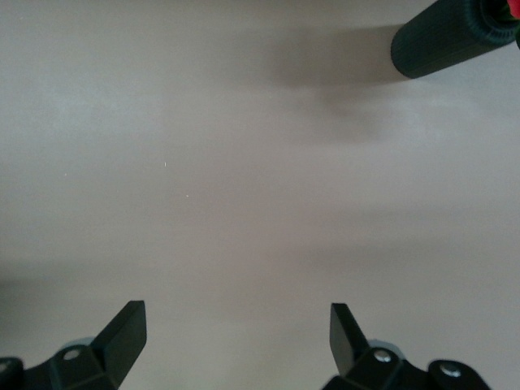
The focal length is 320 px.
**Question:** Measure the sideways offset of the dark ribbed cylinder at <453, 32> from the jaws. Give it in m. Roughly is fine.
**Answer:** To line the gripper up with the dark ribbed cylinder at <453, 32>, it needs to move 0.26 meters right.

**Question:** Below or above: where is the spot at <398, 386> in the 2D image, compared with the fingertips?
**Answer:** In the 2D image, the spot at <398, 386> is below the fingertips.

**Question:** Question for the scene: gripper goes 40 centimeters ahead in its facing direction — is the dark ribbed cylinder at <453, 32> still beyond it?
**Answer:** Nope

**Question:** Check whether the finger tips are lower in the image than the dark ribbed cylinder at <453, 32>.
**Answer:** Yep.

